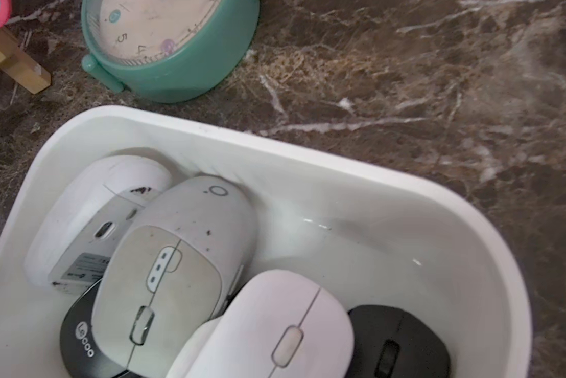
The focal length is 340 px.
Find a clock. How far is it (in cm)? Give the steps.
Position in the image: (164, 2)
Edges: (81, 12), (258, 12)
Size in pixels = 258 - 81 = 177 px
True size: about 12.8 cm
Depth = focal length * true size / size in pixels = 340 * 12.8 / 177 = 24.6 cm
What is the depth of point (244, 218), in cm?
19.2
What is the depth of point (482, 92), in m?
0.194
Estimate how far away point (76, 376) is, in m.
0.200
